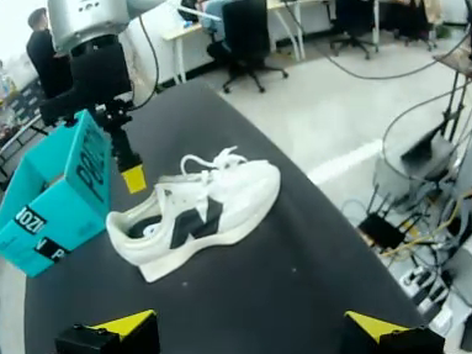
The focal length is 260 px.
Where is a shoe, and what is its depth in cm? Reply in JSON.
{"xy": [206, 209], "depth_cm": 37.4}
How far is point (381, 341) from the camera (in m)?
0.076
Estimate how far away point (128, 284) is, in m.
0.403
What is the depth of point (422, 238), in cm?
93.5
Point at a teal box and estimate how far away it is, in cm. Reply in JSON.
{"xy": [56, 204], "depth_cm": 39.5}
